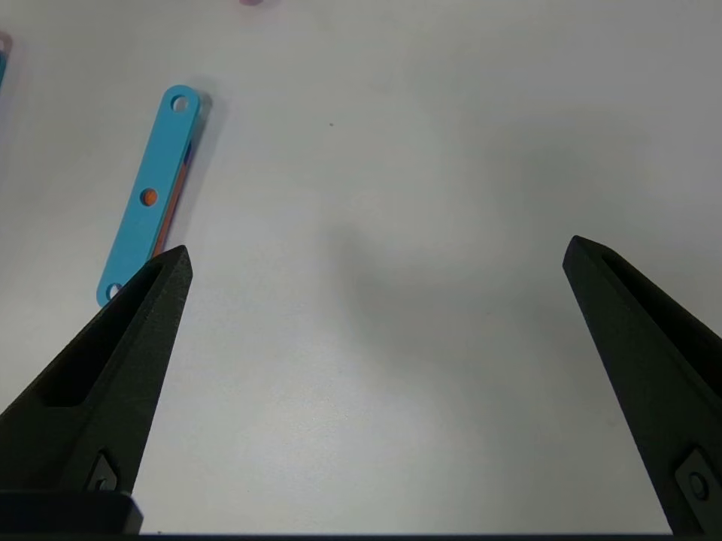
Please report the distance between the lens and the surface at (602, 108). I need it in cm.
23.5cm.
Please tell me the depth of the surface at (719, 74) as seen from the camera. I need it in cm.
23.2cm.
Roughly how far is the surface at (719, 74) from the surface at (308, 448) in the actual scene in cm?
25.7cm.
